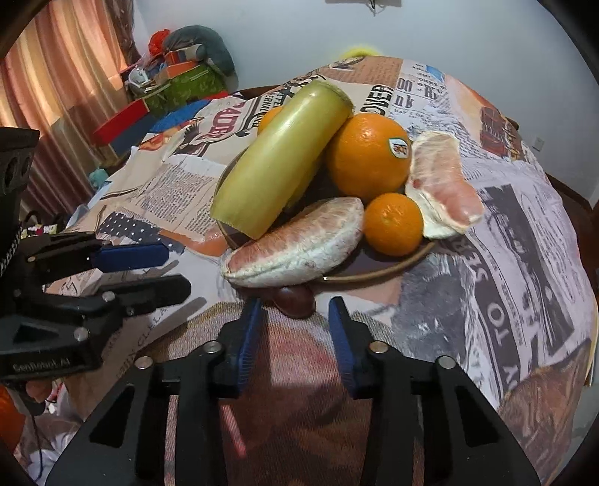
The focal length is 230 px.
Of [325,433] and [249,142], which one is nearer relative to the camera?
[325,433]

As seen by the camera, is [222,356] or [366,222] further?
[366,222]

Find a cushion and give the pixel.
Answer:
(215, 46)

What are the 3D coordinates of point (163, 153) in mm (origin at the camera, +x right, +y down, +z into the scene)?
(-209, -153, 310)

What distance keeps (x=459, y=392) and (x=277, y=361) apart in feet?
0.29

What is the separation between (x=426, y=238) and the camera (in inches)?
5.09

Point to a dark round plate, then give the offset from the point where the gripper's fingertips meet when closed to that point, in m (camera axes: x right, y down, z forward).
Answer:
(393, 267), offset (0.056, -0.025, -0.008)

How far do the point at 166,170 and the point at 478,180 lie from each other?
1.115ft

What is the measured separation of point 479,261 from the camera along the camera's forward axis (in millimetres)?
121

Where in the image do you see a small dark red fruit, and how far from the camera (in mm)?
(295,299), 119 mm

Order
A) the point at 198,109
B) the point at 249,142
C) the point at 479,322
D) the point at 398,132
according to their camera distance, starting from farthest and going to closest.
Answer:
1. the point at 198,109
2. the point at 249,142
3. the point at 398,132
4. the point at 479,322

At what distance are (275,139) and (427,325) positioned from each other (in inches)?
5.18

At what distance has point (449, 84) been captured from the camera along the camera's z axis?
335 millimetres

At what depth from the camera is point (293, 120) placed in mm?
115

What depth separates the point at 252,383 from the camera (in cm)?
10.3

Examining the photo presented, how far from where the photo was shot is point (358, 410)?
0.09 meters

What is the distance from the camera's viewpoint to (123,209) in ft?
0.70

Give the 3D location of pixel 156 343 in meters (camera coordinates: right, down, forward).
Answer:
(-0.086, 0.060, 0.119)

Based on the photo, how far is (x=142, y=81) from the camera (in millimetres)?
1100

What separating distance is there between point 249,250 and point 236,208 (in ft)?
0.08
